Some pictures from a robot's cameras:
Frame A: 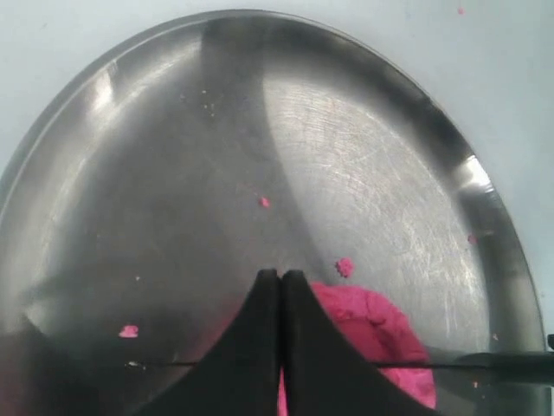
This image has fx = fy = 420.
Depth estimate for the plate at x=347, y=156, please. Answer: 213mm
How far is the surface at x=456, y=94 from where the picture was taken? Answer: 283mm
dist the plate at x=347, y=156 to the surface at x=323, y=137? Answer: 16mm
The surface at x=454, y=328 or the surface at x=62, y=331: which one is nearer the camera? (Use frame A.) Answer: the surface at x=62, y=331
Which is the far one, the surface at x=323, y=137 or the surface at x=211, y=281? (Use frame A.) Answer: the surface at x=323, y=137
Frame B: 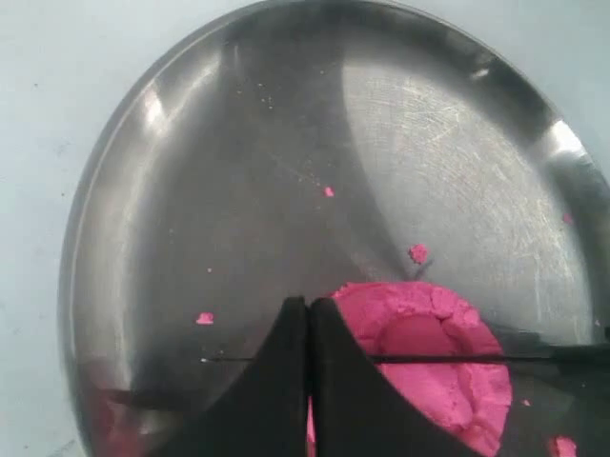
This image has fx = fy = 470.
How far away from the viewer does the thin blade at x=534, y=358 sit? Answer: 211mm
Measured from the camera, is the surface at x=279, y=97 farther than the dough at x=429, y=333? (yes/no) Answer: yes
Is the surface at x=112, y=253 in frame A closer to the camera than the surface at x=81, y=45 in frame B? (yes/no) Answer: yes
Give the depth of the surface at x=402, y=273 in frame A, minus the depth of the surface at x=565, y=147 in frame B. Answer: -39mm
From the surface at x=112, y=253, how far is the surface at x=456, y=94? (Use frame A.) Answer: 238mm
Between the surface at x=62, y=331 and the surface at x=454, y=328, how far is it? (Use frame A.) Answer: 179mm
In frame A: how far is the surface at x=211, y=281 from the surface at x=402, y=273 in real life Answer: 100mm
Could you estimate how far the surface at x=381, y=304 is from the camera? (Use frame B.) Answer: 156mm
